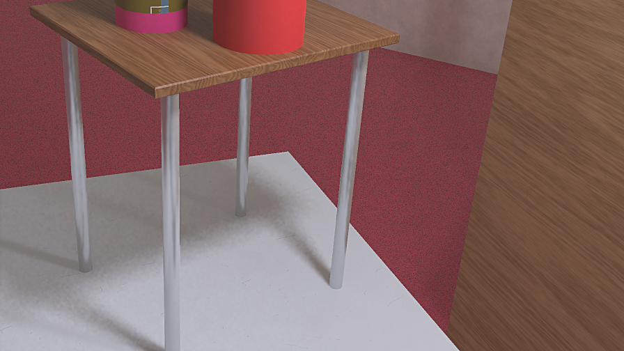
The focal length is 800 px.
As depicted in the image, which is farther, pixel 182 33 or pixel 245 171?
pixel 245 171

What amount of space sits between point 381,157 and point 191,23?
2.148 m

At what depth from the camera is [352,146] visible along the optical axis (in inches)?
26.48

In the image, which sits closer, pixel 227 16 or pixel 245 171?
pixel 227 16

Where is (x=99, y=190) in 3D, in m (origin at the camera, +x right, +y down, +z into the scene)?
(-0.230, 0.016, 0.868)

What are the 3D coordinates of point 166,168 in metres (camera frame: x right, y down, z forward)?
(-0.101, -0.005, 0.555)

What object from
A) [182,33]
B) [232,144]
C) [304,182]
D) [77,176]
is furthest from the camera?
[232,144]

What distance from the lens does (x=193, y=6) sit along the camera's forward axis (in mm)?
653

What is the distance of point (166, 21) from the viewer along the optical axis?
23.17 inches

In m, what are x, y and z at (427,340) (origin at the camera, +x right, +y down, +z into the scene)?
(0.099, 0.142, 0.688)

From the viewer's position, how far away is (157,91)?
50.3cm

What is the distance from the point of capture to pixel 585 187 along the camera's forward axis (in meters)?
0.952

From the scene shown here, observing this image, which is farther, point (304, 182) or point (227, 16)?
point (304, 182)

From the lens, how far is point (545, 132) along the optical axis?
39.53 inches

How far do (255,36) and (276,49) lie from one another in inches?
0.71

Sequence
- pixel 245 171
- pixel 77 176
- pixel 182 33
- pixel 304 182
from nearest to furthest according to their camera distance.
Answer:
1. pixel 182 33
2. pixel 77 176
3. pixel 245 171
4. pixel 304 182

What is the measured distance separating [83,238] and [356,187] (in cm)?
185.0

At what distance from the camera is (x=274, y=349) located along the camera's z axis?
2.180 ft

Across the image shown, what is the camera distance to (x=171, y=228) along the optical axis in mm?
578

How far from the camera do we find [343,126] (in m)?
2.933

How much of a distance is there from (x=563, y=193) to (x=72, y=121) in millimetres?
607

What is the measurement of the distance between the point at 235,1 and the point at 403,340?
1.055ft

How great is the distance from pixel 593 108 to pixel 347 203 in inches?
15.02
